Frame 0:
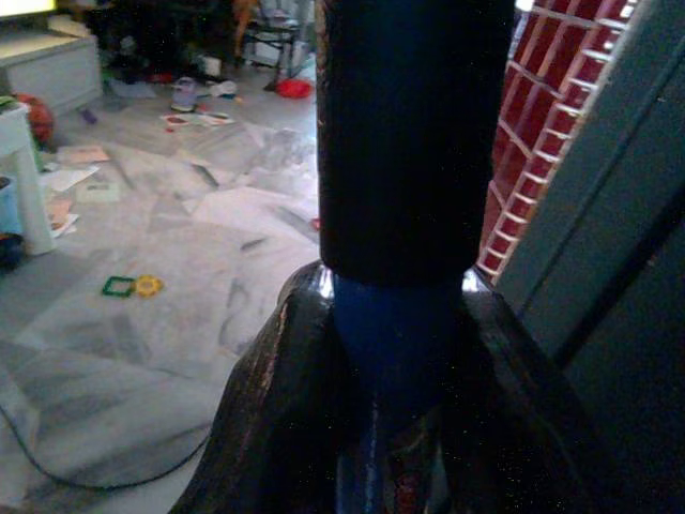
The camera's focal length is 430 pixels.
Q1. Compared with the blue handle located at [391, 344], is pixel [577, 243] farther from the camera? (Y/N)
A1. Y

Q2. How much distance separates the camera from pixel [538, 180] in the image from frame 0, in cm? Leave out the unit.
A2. 37.2

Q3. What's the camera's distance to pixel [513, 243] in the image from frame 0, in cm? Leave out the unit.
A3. 40.8

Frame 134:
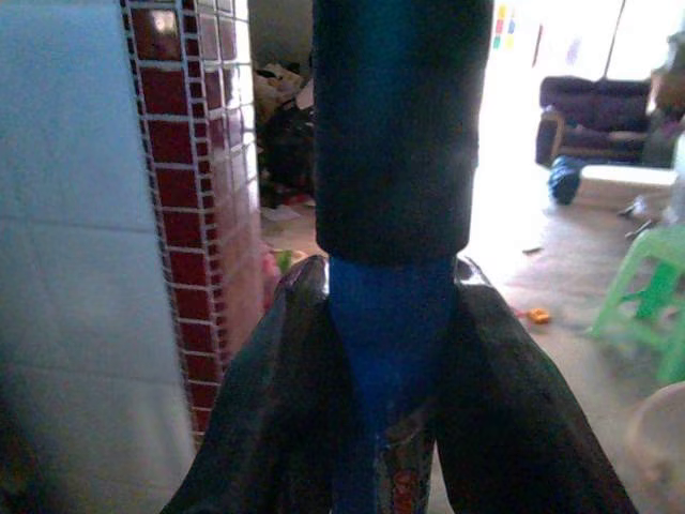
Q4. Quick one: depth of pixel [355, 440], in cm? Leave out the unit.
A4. 7.3

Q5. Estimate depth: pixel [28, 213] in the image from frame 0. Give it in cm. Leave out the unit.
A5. 115.6

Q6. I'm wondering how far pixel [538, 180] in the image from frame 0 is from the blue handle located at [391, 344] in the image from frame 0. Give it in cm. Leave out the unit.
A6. 35.5

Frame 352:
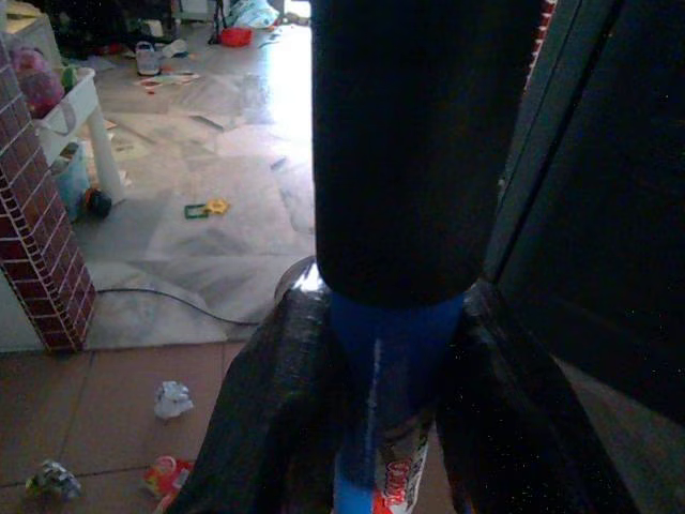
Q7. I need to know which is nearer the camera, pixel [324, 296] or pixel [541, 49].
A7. pixel [324, 296]

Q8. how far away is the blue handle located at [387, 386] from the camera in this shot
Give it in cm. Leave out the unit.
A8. 6.9

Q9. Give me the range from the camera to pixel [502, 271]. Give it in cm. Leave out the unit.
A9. 109.9

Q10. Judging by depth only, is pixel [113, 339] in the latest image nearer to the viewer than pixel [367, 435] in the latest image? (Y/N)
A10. N

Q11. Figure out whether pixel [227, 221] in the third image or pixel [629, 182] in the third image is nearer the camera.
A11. pixel [629, 182] in the third image

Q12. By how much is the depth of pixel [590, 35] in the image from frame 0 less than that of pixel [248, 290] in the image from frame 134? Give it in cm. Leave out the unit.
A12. 31.9

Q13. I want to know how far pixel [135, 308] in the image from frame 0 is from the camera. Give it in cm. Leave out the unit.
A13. 114.5

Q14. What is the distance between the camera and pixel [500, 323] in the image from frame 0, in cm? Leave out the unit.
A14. 6.9

